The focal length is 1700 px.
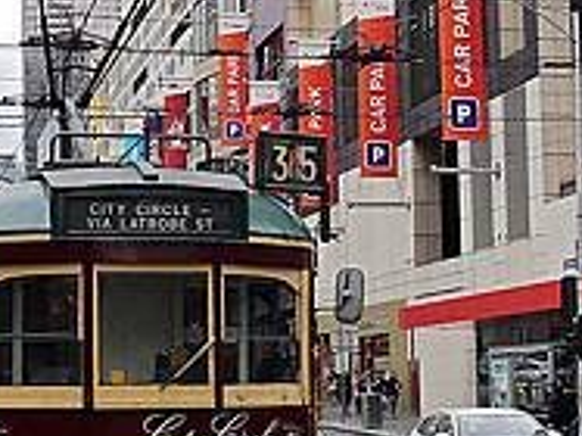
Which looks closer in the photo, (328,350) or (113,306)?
(113,306)

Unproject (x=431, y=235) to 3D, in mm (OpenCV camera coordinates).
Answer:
(4707, 588, 57461)

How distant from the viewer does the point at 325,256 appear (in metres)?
71.5

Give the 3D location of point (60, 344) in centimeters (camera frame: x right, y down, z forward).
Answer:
(-145, 79, 1067)

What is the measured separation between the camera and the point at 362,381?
63.7m

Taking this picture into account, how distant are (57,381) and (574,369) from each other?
3278 centimetres

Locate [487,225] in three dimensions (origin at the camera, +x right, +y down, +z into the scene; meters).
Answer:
(5.90, 0.25, 51.47)

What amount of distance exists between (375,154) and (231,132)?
11.5 metres

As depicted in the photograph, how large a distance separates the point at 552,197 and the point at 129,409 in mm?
35876

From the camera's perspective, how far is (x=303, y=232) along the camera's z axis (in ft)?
37.7

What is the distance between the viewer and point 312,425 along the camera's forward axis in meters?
11.3

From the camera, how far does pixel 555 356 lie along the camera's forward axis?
149 feet

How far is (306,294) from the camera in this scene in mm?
11411

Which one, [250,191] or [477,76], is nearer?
[250,191]

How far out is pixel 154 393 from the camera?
35.0ft

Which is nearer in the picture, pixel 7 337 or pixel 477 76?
pixel 7 337

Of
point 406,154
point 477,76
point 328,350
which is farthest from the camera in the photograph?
point 328,350

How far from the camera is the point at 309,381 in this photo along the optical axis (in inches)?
445

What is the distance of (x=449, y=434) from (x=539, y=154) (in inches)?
835

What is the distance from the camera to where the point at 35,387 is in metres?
10.6

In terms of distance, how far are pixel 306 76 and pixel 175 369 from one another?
159 ft

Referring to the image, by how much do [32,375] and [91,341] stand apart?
43cm

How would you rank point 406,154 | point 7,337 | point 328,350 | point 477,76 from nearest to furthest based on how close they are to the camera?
point 7,337
point 477,76
point 406,154
point 328,350
